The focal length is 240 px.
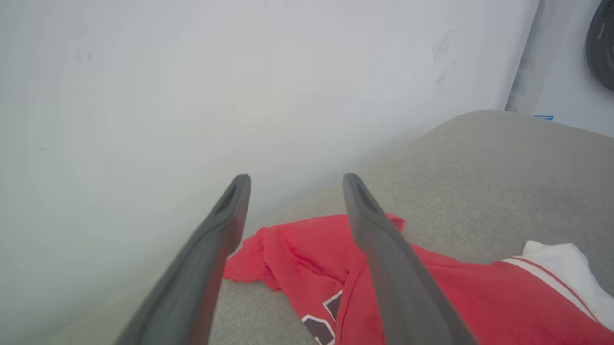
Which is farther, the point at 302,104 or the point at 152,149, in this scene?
the point at 302,104

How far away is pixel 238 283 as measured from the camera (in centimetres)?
26.9

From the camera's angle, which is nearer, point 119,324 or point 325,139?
point 119,324

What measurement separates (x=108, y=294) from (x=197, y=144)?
35.9cm

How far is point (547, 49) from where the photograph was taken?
2.470 ft

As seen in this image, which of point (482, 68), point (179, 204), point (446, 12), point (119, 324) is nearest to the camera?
point (119, 324)

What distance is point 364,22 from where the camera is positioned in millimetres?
435

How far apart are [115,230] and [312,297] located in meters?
0.377

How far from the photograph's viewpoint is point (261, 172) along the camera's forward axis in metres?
0.476

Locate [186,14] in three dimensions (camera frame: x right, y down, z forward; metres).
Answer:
(-0.165, -0.210, 0.318)

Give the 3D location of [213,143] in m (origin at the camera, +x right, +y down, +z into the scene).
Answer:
(-0.161, -0.038, 0.411)

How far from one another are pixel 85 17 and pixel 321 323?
444 millimetres

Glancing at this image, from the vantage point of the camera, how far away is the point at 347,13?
413 millimetres

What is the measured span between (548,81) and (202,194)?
1258 millimetres

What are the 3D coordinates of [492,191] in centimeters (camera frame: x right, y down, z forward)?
(26.6, 3.7, 32.5)

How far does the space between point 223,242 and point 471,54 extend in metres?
0.765

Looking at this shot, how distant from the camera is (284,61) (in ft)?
1.323

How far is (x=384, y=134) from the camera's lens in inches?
22.80

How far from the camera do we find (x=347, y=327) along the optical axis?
20.8 centimetres

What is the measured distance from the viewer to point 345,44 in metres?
0.438

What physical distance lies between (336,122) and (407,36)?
23.5cm

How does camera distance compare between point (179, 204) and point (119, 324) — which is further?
point (179, 204)

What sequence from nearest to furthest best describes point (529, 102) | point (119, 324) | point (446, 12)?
1. point (119, 324)
2. point (446, 12)
3. point (529, 102)
